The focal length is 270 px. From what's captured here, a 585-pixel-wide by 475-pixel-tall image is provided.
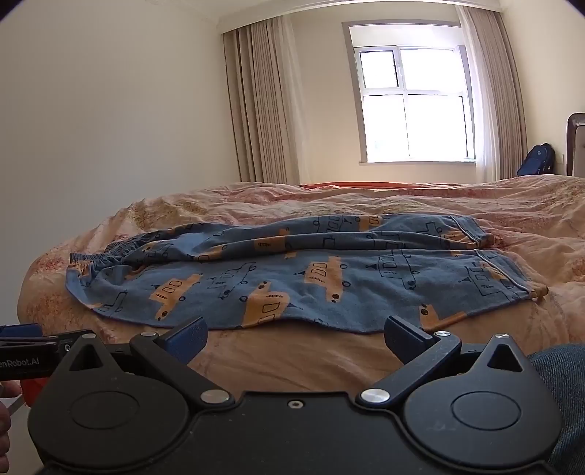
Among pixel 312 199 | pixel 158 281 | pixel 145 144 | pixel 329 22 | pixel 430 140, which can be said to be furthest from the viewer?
pixel 430 140

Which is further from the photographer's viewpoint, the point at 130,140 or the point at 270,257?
the point at 130,140

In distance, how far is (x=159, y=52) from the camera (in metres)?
1.564

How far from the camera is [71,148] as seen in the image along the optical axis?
41.69 inches

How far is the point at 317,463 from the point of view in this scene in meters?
0.037

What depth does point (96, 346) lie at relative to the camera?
0.067 meters

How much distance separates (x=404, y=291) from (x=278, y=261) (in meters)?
0.161

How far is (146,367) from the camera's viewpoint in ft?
0.230

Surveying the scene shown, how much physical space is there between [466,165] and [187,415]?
3.120m

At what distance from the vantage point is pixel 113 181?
4.589 feet

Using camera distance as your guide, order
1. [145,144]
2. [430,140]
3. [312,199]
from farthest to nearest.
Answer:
[430,140], [145,144], [312,199]

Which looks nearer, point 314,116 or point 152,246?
point 152,246

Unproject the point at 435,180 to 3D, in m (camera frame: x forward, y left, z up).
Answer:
(2.524, -1.453, 0.744)

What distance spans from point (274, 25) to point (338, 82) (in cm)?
98.4

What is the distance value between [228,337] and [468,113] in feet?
12.069

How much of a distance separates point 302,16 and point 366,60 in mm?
1020

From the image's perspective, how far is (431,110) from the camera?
278.8cm

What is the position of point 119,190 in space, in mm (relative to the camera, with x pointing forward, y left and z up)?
(1452, 1126, 390)

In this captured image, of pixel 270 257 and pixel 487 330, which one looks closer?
pixel 487 330

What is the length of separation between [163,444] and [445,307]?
9.17 inches

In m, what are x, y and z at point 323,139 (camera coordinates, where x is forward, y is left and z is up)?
(2.677, -0.287, 1.178)

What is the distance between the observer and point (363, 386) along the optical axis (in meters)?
0.170

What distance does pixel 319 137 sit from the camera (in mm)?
2682
